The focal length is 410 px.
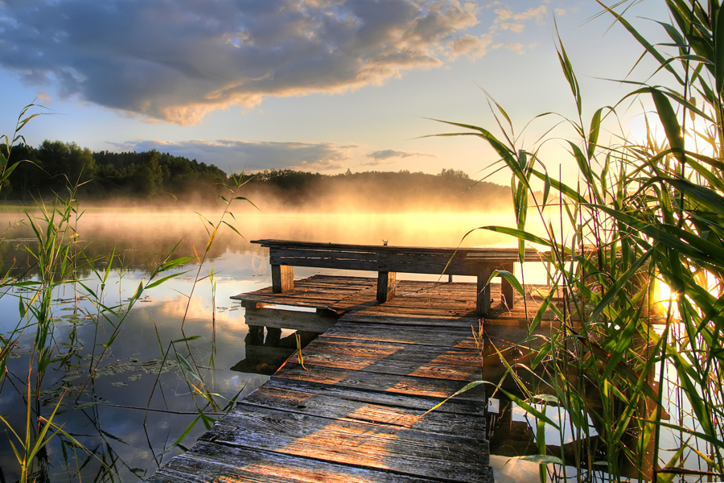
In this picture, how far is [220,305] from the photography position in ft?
29.5

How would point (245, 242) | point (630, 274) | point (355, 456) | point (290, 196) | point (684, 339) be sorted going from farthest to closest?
point (290, 196), point (245, 242), point (355, 456), point (684, 339), point (630, 274)

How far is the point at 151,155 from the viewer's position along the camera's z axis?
6600 cm

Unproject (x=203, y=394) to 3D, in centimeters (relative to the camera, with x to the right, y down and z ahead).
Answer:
(-111, 107, 288)

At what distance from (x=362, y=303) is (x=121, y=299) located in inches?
216

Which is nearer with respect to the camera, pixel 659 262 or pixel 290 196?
pixel 659 262

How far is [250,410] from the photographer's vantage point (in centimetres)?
273

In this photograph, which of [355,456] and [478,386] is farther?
[478,386]

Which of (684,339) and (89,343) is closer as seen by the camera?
(684,339)

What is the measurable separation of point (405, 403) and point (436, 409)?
211 mm

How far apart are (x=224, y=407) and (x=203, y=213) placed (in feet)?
225

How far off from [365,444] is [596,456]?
2.53 meters

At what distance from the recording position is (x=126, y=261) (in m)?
14.1

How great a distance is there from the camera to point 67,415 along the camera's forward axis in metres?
3.92

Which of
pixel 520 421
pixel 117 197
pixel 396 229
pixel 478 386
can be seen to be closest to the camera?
pixel 478 386

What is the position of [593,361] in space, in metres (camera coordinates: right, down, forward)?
(0.82, 0.43, 1.45)

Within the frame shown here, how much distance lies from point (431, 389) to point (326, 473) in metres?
1.27

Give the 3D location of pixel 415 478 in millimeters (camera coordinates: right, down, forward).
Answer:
(264, 1170, 2025)

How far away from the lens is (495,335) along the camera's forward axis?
17.0 feet

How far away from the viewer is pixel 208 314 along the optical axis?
8.35 meters

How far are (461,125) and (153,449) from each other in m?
3.61

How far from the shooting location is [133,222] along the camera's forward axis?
40188 mm

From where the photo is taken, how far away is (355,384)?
3.21 m
